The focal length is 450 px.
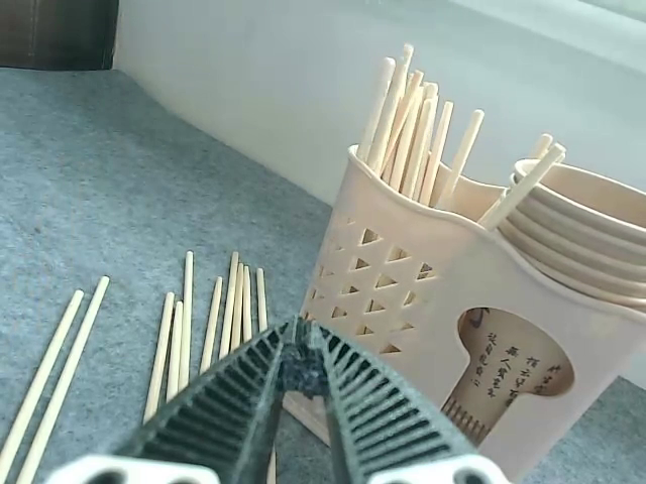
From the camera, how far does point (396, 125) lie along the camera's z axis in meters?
0.229

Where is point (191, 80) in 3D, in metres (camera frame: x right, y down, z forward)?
(-0.189, -0.216, 0.608)

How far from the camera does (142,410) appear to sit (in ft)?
0.791

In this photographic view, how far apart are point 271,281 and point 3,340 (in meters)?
0.181

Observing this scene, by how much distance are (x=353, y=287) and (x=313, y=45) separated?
0.370 metres

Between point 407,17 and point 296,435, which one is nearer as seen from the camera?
point 296,435

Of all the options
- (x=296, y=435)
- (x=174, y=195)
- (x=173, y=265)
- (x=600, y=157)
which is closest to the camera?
(x=296, y=435)

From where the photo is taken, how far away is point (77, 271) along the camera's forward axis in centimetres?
31.1

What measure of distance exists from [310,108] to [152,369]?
1.177 feet

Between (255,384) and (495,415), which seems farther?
(495,415)

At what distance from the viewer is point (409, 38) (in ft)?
1.484

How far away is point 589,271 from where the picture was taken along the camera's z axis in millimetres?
164

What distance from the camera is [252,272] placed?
1.235ft

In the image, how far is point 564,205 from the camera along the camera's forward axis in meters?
0.162

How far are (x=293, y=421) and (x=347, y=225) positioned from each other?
0.127m

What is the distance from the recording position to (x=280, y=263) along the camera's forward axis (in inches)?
15.80

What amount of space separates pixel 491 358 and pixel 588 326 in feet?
0.152

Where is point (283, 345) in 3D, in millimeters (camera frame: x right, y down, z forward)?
(-13, 26, 115)

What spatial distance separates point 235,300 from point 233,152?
11.79 inches

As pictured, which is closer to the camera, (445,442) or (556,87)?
(445,442)

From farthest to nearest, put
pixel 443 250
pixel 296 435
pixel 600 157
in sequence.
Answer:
1. pixel 600 157
2. pixel 296 435
3. pixel 443 250

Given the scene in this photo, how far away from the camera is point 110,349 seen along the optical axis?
266 mm

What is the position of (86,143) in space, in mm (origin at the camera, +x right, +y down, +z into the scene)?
(-255, -102, 473)
